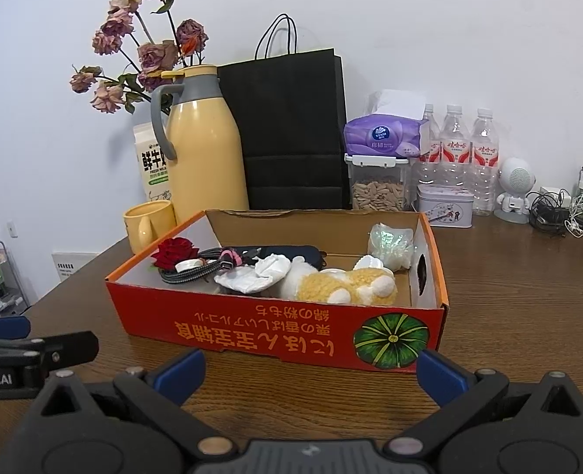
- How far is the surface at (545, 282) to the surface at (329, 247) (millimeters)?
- roughly 321 mm
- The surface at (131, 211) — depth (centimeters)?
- roughly 56.6 cm
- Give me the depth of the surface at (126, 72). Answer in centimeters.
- roughly 74.9 cm
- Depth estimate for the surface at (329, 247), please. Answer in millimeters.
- roughly 464 mm
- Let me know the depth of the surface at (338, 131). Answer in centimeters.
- roughly 56.3 cm
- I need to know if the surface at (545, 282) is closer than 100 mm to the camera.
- no
